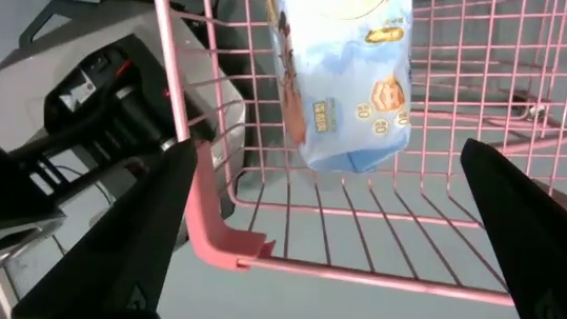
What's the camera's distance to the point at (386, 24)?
186 mm
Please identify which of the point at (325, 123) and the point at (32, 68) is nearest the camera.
the point at (325, 123)
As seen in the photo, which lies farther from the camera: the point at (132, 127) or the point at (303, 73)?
the point at (132, 127)
